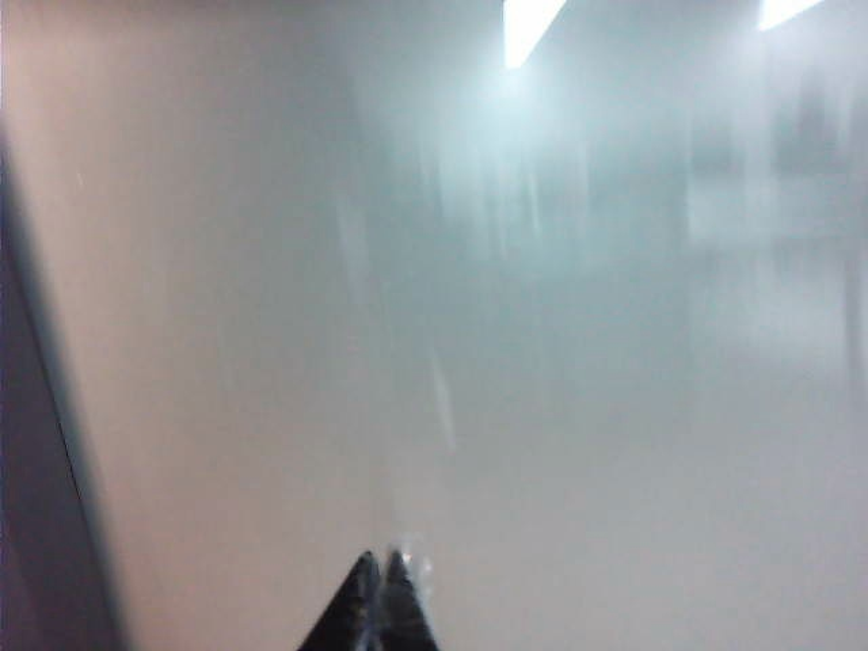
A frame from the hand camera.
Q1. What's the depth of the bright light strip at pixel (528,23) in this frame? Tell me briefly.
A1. Roughly 32.6 cm.

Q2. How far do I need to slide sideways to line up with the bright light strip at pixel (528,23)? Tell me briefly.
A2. 4.8 cm right, more or less.

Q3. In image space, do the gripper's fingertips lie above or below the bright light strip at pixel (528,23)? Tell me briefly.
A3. The gripper's fingertips appear below the bright light strip at pixel (528,23) in the 2D image.

